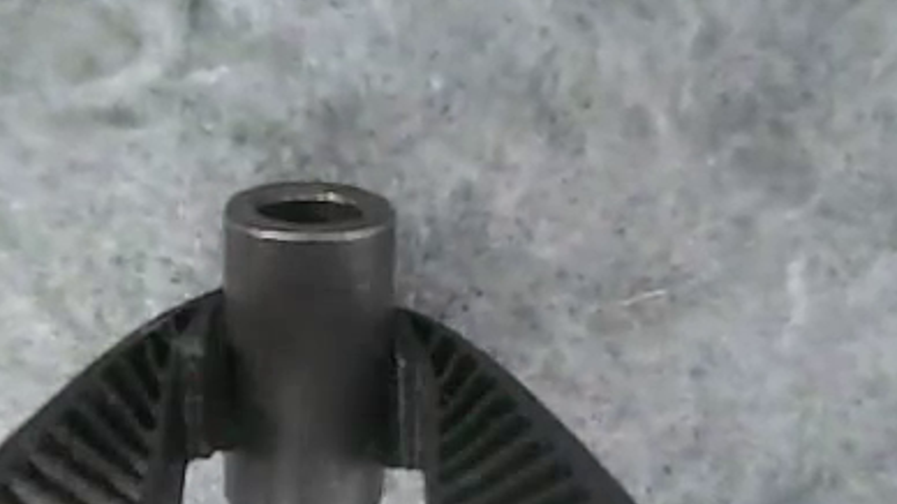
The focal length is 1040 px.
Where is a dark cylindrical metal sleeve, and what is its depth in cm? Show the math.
Location: (308, 246)
Endpoints: (234, 358), (389, 358)
Span in the image = 389 - 234 = 155 px
True span ≈ 1.7 cm
Depth = focal length * true span / span in the image = 1040 * 1.7 / 155 = 11.4 cm
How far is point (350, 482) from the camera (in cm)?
11.6
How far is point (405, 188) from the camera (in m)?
0.128
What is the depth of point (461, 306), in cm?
13.1
